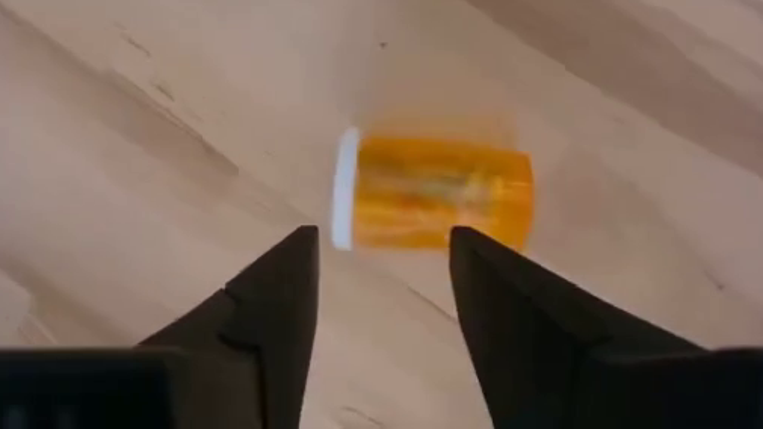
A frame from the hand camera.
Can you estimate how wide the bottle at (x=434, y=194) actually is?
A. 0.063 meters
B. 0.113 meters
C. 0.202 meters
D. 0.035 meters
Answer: A
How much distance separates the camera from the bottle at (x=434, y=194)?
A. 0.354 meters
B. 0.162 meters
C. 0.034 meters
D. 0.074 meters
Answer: B
